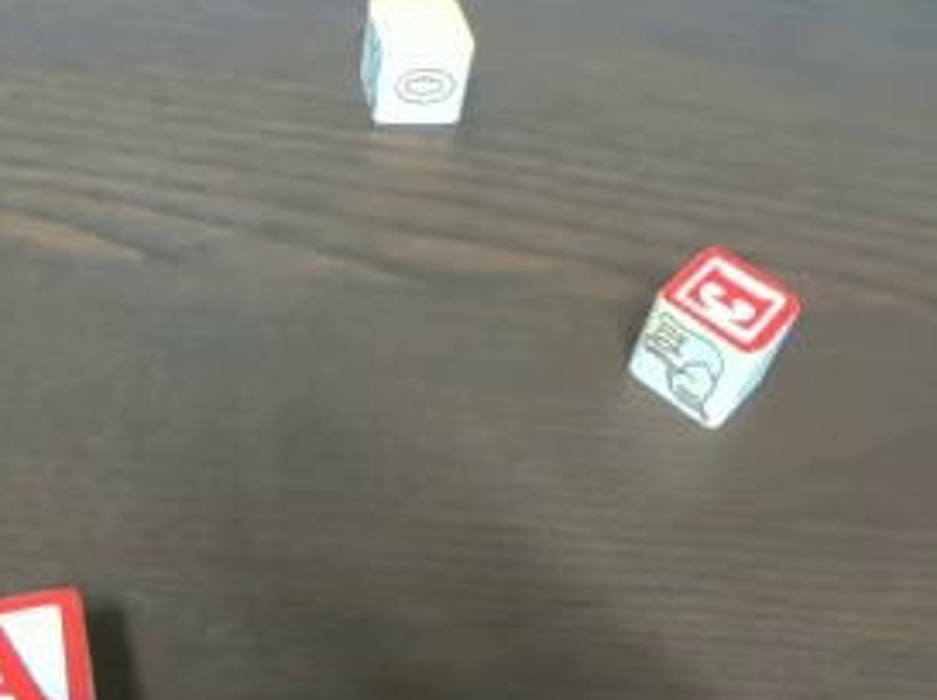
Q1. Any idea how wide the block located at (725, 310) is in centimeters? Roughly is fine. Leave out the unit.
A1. 3

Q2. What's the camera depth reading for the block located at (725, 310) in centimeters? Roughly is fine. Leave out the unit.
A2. 29

